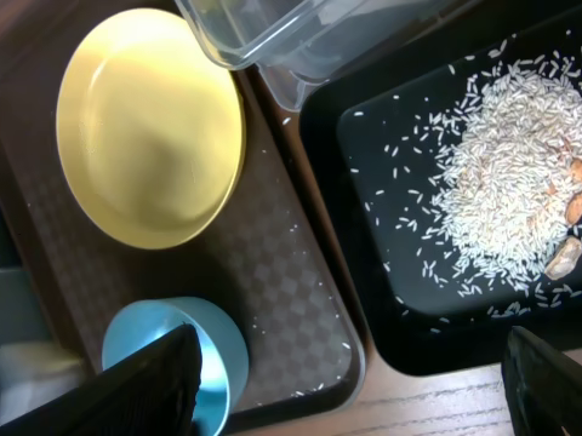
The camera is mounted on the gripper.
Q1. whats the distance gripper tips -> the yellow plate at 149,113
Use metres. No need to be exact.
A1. 0.30 metres

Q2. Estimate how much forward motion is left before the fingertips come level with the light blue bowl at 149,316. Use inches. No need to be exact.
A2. 7 inches

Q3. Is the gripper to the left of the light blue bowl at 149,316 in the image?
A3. nope

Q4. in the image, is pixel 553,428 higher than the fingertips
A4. nope

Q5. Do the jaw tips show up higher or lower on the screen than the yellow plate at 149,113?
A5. lower

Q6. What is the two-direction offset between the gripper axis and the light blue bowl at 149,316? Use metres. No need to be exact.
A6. 0.16 metres left and 0.13 metres down

